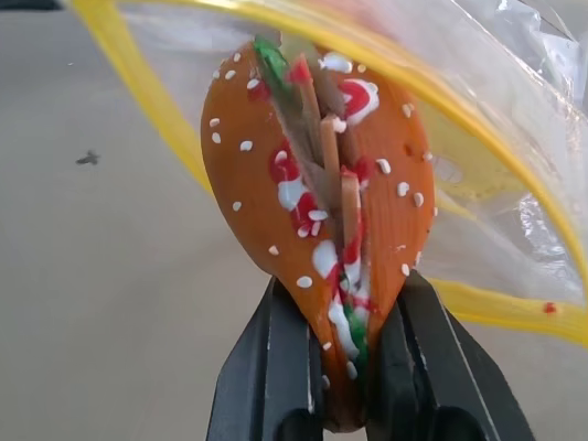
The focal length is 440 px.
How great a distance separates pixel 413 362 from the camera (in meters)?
0.062

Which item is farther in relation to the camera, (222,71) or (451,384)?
(222,71)

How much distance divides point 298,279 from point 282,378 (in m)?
0.015

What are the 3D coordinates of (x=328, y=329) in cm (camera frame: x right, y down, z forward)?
(0.5, 1.6, 6.5)

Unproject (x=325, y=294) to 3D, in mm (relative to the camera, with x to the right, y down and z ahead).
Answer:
(5, 11, 66)

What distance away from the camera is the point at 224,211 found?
0.254ft

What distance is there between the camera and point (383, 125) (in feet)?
0.248

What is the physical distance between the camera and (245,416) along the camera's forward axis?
58 millimetres

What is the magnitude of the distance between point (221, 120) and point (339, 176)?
0.026 m

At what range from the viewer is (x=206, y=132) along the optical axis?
3.26 inches

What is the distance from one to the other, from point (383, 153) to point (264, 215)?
0.023 meters

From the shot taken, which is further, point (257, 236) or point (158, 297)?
point (158, 297)

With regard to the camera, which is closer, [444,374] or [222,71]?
[444,374]

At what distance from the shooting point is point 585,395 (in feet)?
0.457

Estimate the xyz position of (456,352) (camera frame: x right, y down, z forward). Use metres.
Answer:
(0.024, 0.019, 0.063)

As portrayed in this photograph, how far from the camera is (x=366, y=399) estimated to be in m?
0.067

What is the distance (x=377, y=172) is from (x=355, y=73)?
0.021 m

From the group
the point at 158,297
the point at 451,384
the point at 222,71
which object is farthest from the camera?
the point at 158,297

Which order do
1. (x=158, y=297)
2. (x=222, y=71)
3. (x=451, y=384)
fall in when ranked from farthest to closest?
1. (x=158, y=297)
2. (x=222, y=71)
3. (x=451, y=384)

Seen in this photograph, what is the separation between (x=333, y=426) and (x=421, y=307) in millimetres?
23

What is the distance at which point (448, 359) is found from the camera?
2.42 inches

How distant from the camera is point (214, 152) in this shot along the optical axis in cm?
8.0

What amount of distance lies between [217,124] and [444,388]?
0.192 ft
